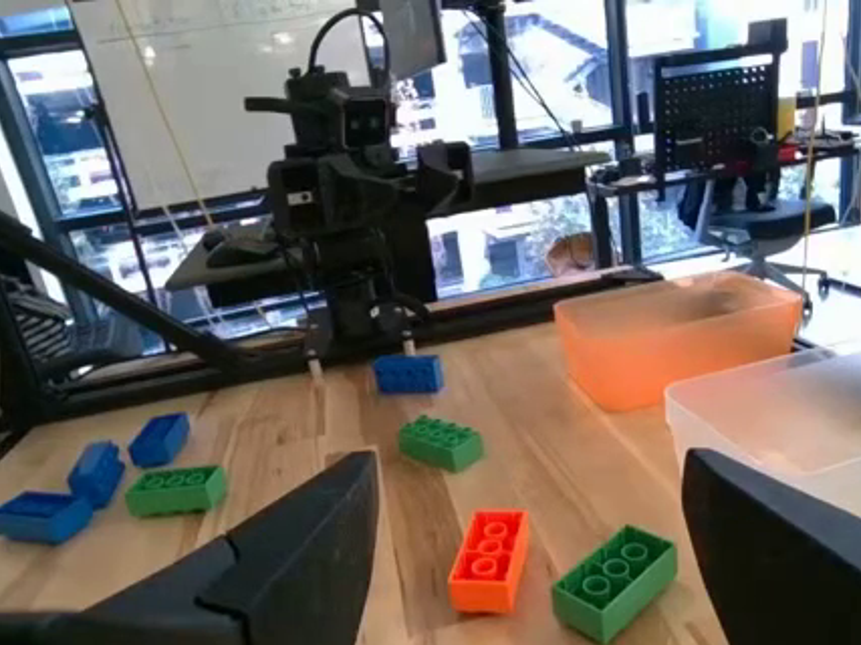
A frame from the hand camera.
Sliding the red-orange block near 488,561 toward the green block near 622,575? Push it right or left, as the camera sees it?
Right
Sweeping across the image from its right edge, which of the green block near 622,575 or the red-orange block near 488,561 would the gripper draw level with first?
The green block
